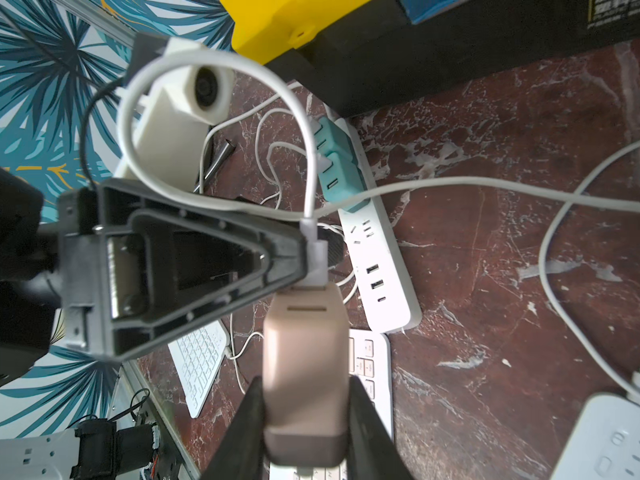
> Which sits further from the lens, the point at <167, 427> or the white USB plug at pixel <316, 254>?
The point at <167, 427> is the more distant one.
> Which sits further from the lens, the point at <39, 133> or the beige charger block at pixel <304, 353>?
The point at <39, 133> is the more distant one.
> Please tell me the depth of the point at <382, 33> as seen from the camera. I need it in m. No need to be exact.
I'd estimate 0.19 m.
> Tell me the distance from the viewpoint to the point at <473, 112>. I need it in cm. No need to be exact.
Roughly 25 cm from the viewpoint.
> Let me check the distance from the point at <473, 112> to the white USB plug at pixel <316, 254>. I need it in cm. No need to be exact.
It's about 23 cm.
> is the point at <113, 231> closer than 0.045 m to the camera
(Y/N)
N
